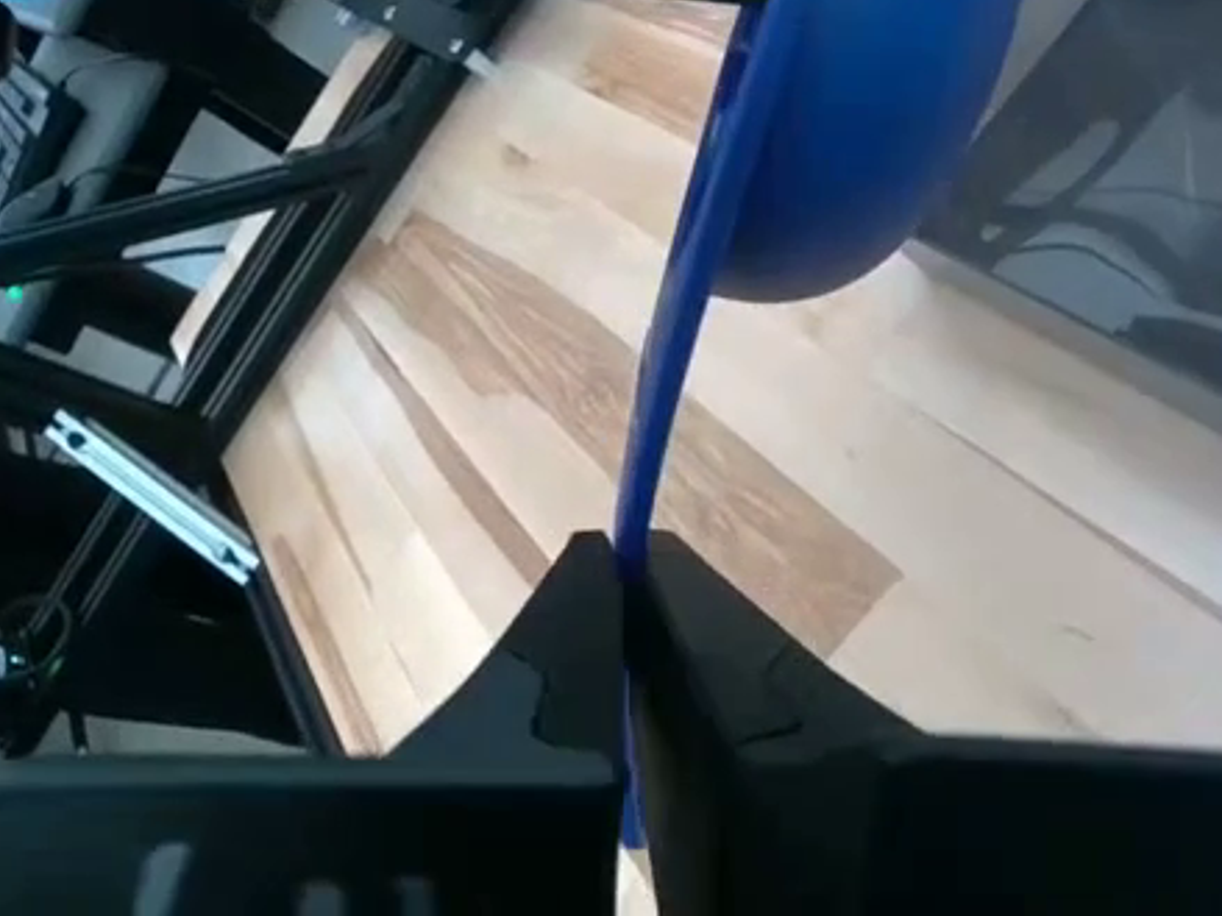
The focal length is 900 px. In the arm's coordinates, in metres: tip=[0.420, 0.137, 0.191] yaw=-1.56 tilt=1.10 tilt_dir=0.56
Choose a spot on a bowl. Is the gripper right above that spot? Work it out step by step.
Bowl: pixel (844, 82)
Going straight down, the gripper lands at: (1111, 752)
Error right in the image ≈ 0.047 m, ignoring height (the point only appears left of the landing spot because of the viewpoint)
Error up in the image ≈ 0.030 m
Image right, in the arm's axes = (cos(yaw), sin(yaw)) = (cos(-1.56), sin(-1.56)) = (0.011, -1.000)
Image up, in the arm's axes = (-sin(yaw), cos(yaw)) = (1.000, 0.011)
Move = error right × image right + error up × image up = 0.047 × (0.011, -1.000) + 0.030 × (1.000, 0.011) = (0.031, -0.047) m
Goal = tip + move = (0.420, 0.137) + (0.031, -0.047) = (0.451, 0.090) m
Distance to move = √(0.031² + (-0.047)²) = 0.056 m
Lined up (within 0.02 m)? 0.056 ≥ 0.02, so no
